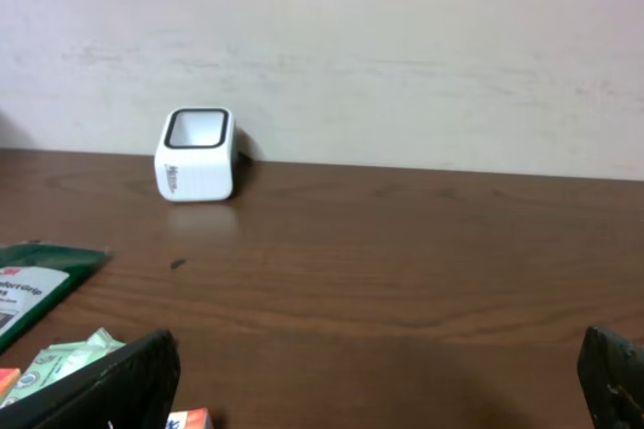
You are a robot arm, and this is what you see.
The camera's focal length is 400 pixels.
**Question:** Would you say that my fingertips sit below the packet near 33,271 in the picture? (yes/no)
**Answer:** Yes.

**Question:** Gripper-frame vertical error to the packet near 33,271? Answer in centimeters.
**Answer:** 11.5 down

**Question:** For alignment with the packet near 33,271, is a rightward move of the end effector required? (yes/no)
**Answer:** No.

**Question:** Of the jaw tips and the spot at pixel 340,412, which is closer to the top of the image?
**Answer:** The jaw tips.

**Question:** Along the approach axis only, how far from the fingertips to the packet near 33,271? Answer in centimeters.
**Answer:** 22.5

